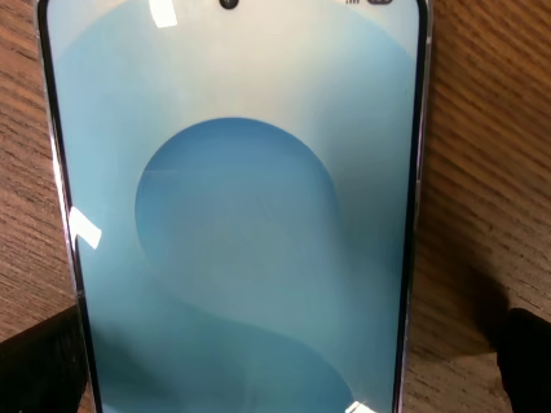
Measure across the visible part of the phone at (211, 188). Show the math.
Physical size: about 7.4 cm
Opposite edges: (58, 188), (417, 188)
Size in pixels = 417 - 58 = 359 px
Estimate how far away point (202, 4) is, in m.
0.076
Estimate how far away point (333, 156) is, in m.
0.082
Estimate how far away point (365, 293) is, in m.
0.089
